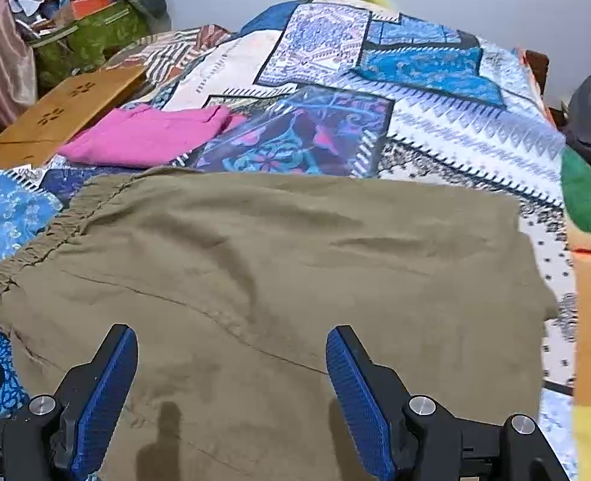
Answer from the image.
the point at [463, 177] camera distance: 0.369m
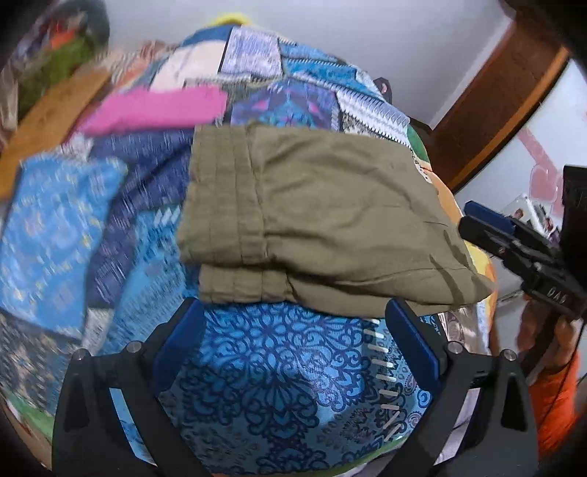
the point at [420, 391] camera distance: 0.101m
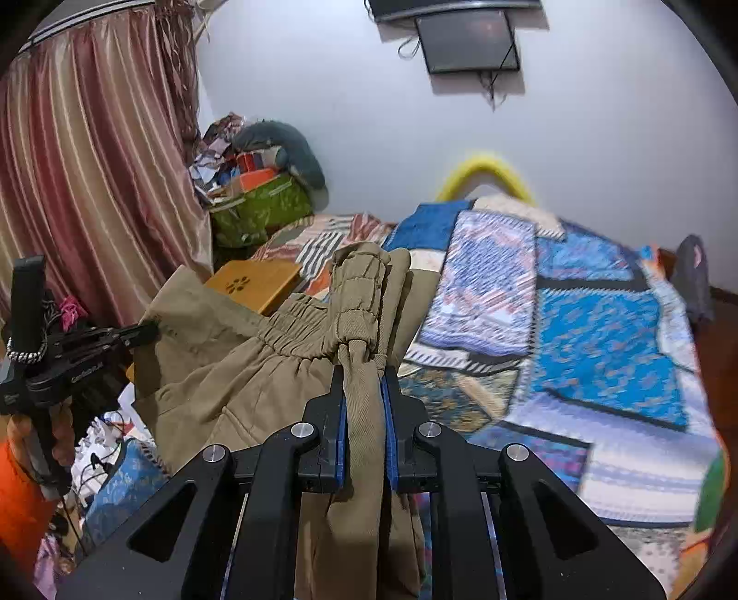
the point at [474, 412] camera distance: 0.283m
